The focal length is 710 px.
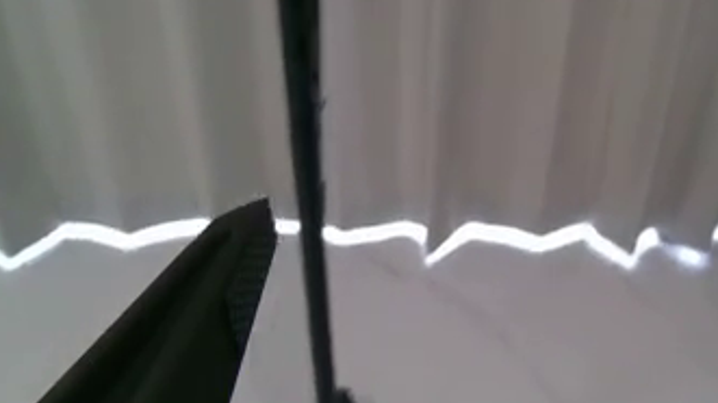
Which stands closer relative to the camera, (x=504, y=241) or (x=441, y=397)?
(x=441, y=397)

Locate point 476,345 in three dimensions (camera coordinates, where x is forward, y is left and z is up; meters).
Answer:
(1.214, -0.209, -0.256)

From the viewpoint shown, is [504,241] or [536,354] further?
[504,241]

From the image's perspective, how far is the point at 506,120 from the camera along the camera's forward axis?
4.398 feet

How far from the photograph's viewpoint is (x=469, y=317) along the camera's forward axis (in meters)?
1.275

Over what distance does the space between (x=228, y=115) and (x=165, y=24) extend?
7.42 inches

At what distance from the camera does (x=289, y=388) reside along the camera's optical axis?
115.1cm

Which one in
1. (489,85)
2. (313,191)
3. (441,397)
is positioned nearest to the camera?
(313,191)

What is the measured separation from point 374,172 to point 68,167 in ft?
1.866

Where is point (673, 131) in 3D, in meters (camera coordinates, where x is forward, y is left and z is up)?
(1.306, -0.619, 0.141)

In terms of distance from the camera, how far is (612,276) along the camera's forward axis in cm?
136.0

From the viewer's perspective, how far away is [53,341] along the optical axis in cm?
126.6

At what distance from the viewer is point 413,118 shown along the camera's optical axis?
134.8 centimetres

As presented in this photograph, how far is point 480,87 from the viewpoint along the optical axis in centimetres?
131.4

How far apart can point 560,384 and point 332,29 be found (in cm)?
72.2

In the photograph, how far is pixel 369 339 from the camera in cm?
123.8

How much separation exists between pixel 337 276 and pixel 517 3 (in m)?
0.610

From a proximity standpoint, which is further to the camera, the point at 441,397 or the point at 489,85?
the point at 489,85

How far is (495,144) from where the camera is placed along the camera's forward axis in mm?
1370

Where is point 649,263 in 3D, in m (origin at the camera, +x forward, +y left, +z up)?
(1.396, -0.612, -0.130)

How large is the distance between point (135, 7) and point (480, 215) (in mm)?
732

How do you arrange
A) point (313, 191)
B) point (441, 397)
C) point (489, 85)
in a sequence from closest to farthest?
1. point (313, 191)
2. point (441, 397)
3. point (489, 85)

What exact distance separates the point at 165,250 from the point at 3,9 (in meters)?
0.487
